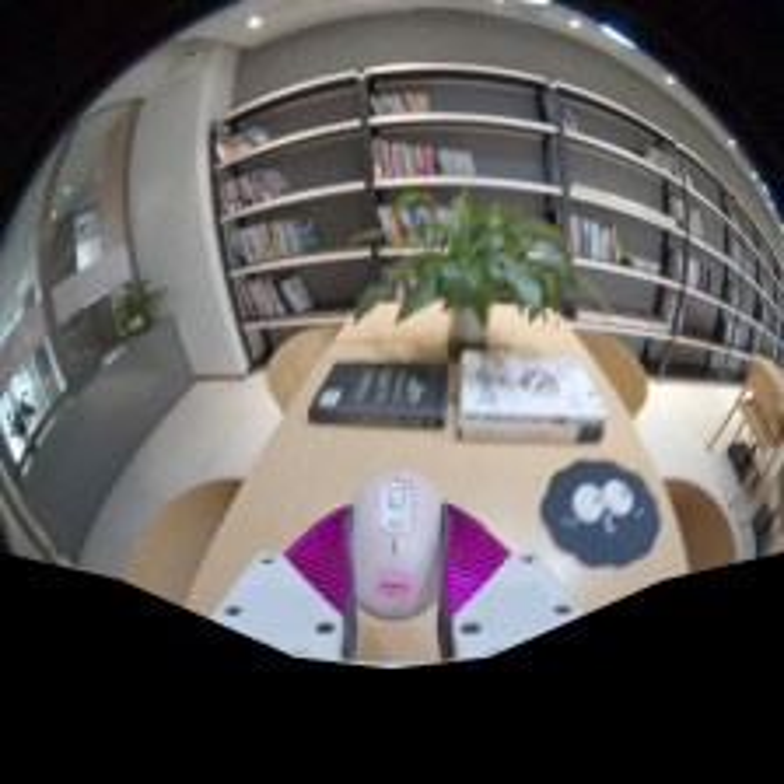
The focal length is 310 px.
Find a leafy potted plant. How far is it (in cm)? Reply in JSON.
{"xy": [481, 260], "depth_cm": 48.6}
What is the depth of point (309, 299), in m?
2.182
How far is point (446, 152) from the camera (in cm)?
136.8
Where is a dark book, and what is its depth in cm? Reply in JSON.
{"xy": [386, 397], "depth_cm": 55.6}
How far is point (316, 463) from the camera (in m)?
0.474
